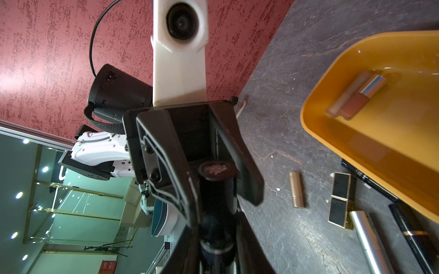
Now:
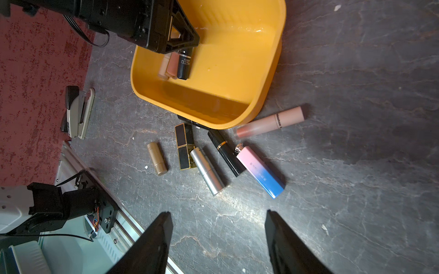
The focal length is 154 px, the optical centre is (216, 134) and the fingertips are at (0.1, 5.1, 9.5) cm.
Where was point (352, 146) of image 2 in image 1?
out of view
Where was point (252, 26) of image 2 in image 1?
out of view
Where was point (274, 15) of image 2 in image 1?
out of view
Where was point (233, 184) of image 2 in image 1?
out of view
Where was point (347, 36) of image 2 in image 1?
out of view
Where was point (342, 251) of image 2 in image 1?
out of view
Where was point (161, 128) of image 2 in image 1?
[309, 162]
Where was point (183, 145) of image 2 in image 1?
[341, 198]
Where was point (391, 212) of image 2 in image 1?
out of view
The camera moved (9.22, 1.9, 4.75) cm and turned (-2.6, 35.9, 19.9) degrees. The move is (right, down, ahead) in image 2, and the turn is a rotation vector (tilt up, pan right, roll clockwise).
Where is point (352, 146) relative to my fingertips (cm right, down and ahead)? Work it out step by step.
In image 1: out of view, so can't triangulate
Depth by eye ≈ 17.3 cm
Right of the camera = (x − centre x) × depth / focal length = (352 − 216) × 17.3 / 154 = 15.3 cm
Down from the camera = (y − centre y) × depth / focal length = (146 − 134) × 17.3 / 154 = 1.3 cm
Offset = (right, down, depth) − fingertips = (15.3, 1.3, 17.3) − (0.1, 5.1, 9.5) = (15.2, -3.8, 7.8) cm
Between the fingers? no
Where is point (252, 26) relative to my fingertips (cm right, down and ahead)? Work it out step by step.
In image 1: out of view, so can't triangulate
Depth by eye ≈ 23.0 cm
Right of the camera ≈ 5.4 cm
Down from the camera ≈ -15.0 cm
Offset = (right, down, depth) − fingertips = (5.4, -15.0, 23.0) − (0.1, 5.1, 9.5) = (5.3, -20.1, 13.5) cm
Between the fingers? no
